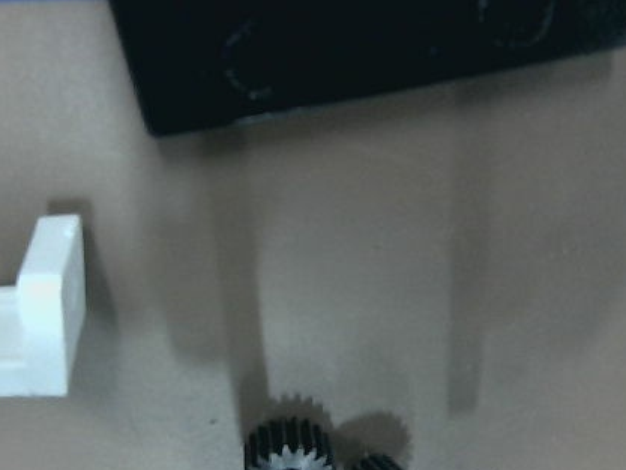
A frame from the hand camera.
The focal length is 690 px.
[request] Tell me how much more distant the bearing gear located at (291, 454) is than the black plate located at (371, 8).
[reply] ~4.3 cm
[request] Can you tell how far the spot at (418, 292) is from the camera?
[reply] ~15.4 cm
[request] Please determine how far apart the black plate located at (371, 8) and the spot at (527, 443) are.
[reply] ~11.9 cm
